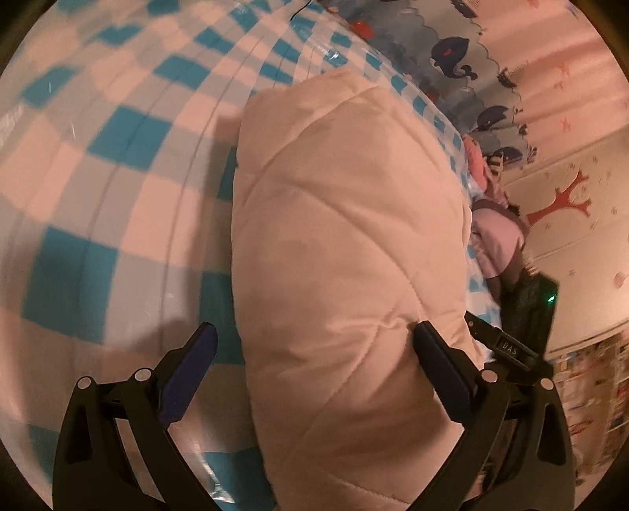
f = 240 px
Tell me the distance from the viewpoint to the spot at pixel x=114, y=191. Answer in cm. 11.3 centimeters
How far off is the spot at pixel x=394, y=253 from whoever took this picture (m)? 0.109 meters
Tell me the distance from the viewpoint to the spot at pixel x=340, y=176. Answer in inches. 4.4 inches
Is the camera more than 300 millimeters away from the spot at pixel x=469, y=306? Yes
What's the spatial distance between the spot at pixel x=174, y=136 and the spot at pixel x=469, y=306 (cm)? 58.8 centimeters
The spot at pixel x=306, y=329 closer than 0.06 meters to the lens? No
